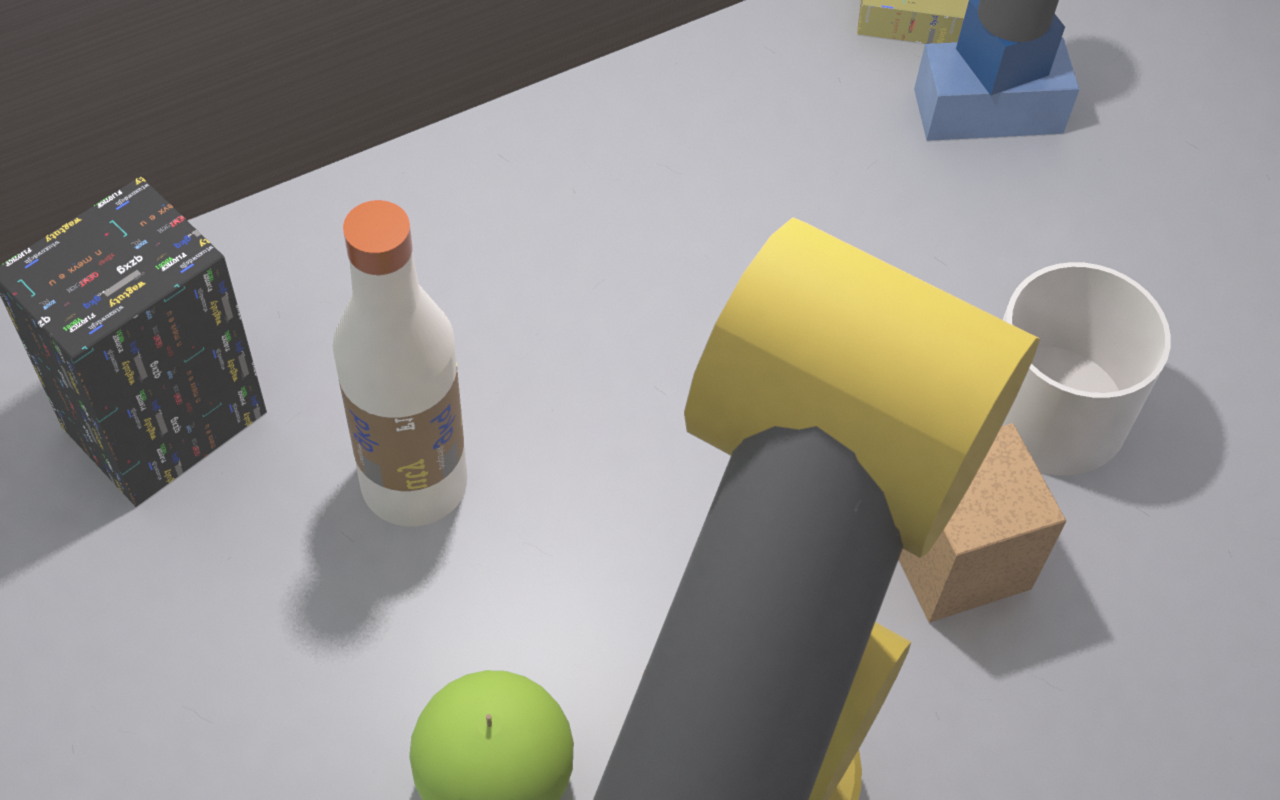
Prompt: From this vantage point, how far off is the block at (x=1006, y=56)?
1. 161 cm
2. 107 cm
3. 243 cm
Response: 2

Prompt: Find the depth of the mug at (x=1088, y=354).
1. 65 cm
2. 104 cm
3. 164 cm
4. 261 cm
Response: 2

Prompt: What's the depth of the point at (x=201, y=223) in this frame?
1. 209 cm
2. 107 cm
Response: 2

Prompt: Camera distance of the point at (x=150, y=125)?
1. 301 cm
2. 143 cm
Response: 2

